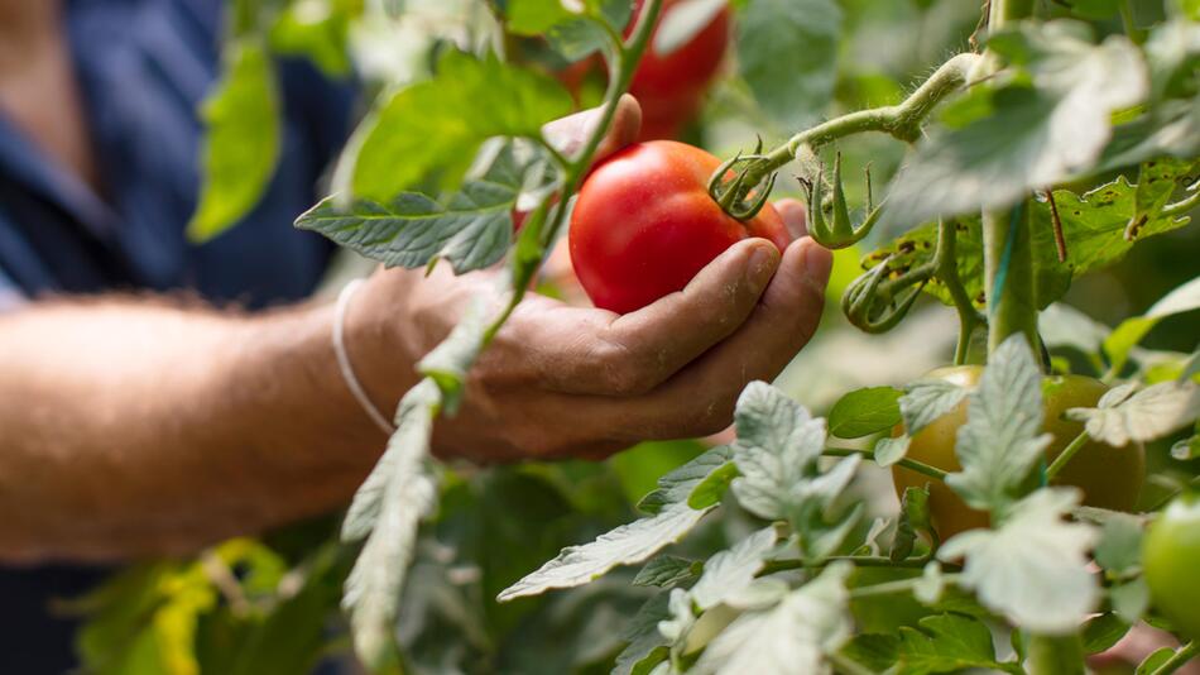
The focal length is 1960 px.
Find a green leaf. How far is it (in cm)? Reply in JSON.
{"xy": [1052, 277], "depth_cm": 62.7}
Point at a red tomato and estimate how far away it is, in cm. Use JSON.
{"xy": [653, 224], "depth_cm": 63.5}
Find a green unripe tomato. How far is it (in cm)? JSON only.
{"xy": [1081, 472], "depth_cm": 59.7}
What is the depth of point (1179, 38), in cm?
48.1
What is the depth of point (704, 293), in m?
0.625
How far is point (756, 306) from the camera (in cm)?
64.6
